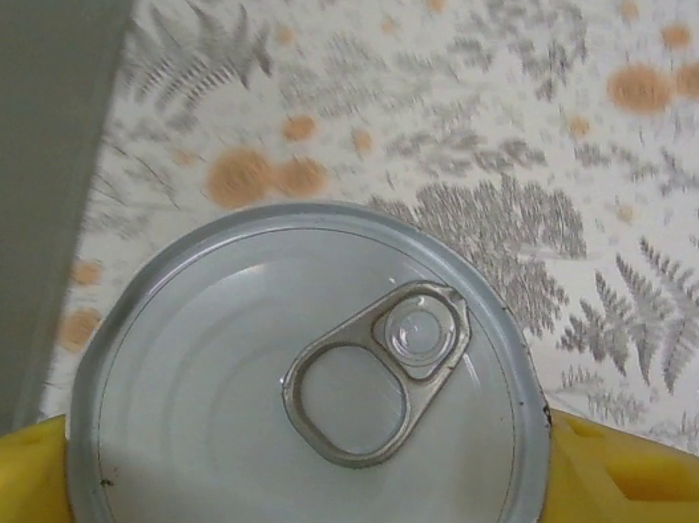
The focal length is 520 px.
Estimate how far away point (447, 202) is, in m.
0.341
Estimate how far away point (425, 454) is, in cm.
8.0
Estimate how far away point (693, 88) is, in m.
0.352
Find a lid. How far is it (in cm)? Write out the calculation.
Position in the image: (307, 385)
Opposite edges: (76, 382), (536, 382)
Apparent span = 536 − 76 = 460 px
True span ≈ 7.1 cm
Distance from the camera = focal length × true span ÷ apparent span = 520 × 7.1 ÷ 460 = 8.0 cm
